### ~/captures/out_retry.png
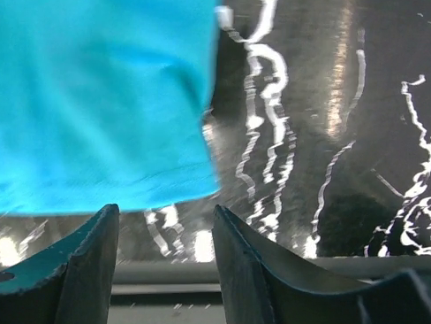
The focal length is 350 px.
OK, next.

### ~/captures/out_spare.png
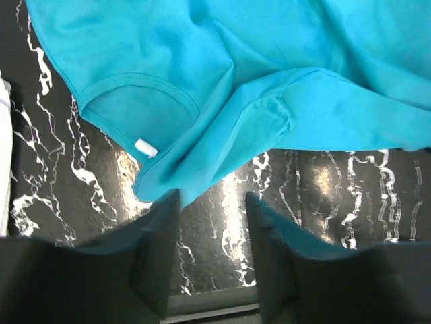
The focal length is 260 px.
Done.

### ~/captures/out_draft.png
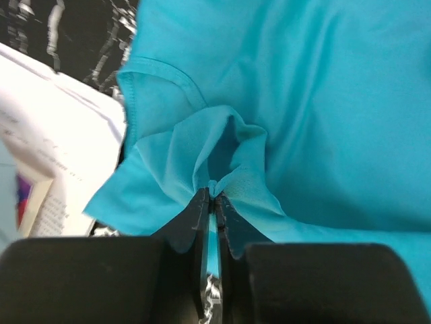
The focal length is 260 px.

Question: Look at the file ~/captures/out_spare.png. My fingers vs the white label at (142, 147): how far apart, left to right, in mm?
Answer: Left 86mm

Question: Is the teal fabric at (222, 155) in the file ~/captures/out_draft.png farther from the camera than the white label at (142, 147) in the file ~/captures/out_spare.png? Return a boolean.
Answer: False

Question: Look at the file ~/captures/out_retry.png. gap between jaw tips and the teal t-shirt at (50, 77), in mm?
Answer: Roughly 87mm

